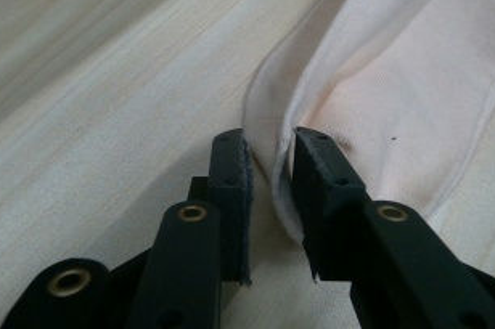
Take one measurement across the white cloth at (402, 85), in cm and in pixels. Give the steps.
Real size ~ 8.3 cm
Edge pixels: (300, 24), (481, 133)
Size in the image = sqrt((481 - 300)**2 + (133 - 24)**2) = 211 px
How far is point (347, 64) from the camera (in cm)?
11.6
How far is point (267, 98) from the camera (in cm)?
11.0
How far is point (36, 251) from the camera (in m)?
0.100
